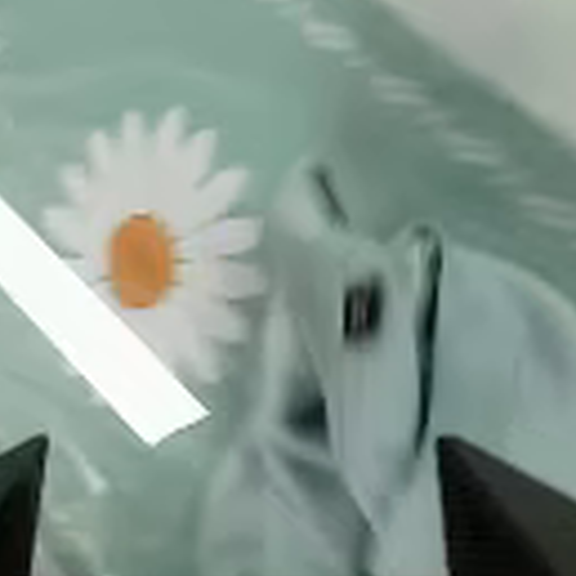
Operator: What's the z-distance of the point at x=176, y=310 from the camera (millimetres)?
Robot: Roughly 441mm.
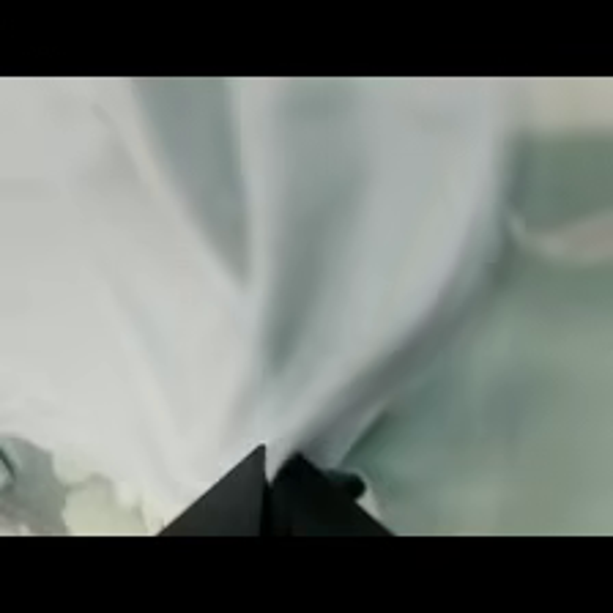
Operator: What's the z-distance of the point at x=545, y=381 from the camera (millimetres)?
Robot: Roughly 169mm.
